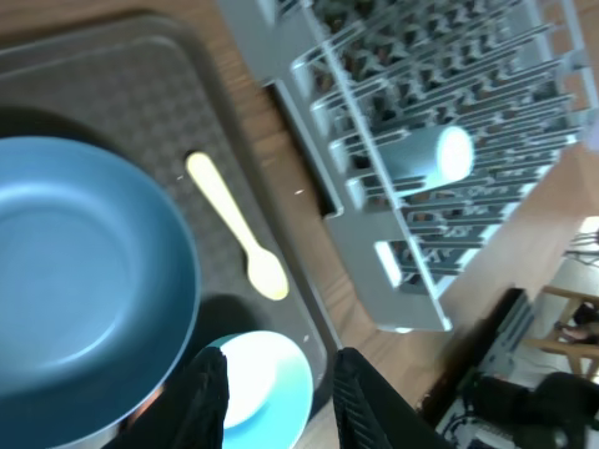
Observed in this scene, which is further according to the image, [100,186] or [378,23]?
[378,23]

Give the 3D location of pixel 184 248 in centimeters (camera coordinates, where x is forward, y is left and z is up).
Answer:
(31.0, 9.0, -1.9)

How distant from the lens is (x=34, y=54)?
0.295 meters

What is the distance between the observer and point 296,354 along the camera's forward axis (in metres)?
0.363

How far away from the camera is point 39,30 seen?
298mm

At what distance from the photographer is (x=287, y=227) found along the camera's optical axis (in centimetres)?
41.6

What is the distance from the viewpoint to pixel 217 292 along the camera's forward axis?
37.2 centimetres

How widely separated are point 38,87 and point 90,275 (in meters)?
0.149

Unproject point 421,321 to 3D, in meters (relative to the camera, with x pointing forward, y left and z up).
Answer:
(0.426, -0.125, -0.100)

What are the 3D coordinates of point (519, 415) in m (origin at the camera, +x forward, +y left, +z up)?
(0.486, -0.258, -0.225)

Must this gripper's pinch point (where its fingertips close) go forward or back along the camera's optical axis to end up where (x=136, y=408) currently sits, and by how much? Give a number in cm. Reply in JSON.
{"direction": "forward", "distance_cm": 18.7}

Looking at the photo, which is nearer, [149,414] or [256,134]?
[149,414]

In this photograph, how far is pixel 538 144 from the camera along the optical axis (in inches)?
24.65

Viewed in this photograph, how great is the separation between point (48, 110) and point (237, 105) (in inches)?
6.54

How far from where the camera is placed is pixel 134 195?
0.304m

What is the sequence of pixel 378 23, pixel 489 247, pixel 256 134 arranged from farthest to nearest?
pixel 489 247
pixel 378 23
pixel 256 134

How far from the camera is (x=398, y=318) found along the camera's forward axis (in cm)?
44.9

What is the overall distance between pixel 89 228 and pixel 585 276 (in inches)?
102.87

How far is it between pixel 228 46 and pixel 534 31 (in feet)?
1.571

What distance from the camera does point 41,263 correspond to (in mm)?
290

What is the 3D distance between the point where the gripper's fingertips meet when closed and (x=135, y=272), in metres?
0.267

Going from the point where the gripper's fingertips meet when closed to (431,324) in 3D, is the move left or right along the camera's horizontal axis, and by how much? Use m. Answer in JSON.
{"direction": "right", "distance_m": 0.139}

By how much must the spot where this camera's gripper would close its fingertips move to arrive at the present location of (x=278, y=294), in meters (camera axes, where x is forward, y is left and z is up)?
(0.310, 0.015, -0.037)

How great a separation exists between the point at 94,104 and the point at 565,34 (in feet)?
2.218

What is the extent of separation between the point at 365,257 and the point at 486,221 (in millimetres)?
195

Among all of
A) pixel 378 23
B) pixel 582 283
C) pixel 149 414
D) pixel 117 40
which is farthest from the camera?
pixel 582 283
